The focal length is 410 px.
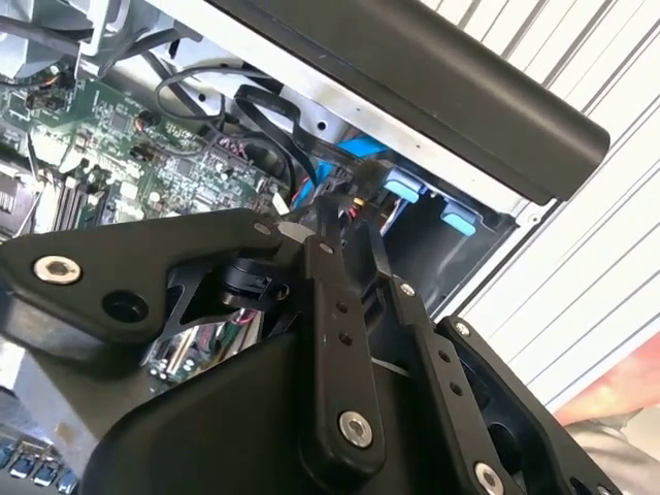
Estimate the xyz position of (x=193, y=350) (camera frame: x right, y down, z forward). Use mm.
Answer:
(-139, 107, 418)

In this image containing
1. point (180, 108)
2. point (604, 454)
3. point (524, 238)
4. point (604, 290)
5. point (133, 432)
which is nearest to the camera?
point (133, 432)

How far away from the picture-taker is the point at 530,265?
0.370 m

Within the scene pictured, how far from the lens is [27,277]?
64 millimetres

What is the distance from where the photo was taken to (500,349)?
1.374 feet

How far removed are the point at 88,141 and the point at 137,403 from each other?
0.332m

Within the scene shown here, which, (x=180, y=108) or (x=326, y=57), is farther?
(x=180, y=108)

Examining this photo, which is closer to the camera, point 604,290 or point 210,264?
point 210,264

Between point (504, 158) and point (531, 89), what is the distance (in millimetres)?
28

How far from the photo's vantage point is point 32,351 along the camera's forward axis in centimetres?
6.5

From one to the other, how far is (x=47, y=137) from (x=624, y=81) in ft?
1.467

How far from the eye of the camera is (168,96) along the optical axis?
0.321m

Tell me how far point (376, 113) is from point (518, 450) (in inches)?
4.83

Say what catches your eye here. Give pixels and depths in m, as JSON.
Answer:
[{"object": "connector", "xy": [351, 201], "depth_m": 0.191}]

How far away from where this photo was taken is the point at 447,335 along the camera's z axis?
0.374 ft

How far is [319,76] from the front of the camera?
0.156 meters

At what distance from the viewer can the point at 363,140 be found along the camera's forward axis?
0.175 m

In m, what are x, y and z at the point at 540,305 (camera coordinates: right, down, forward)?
(0.204, 0.058, 0.390)
